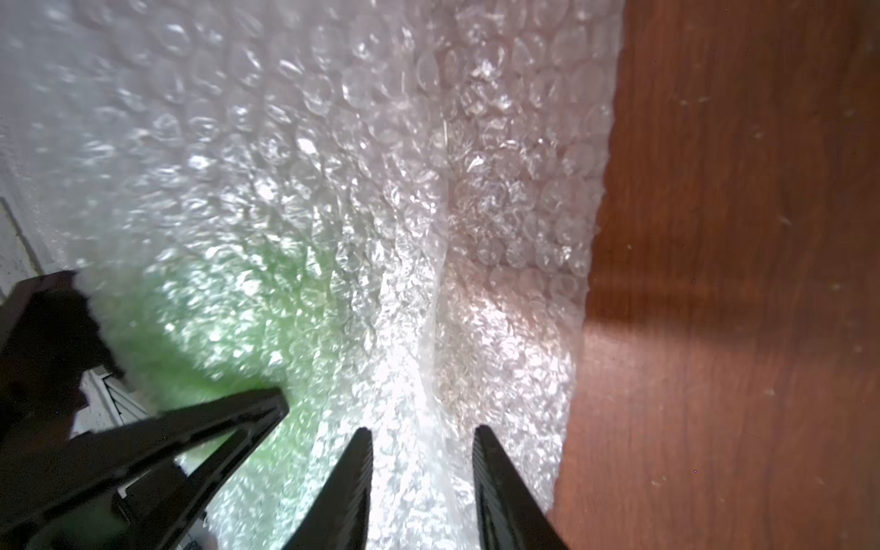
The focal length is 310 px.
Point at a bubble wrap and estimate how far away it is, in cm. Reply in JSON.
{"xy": [333, 119], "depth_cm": 9.0}
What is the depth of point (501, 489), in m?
0.069
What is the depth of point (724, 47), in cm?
7.5
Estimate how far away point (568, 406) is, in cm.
12.5
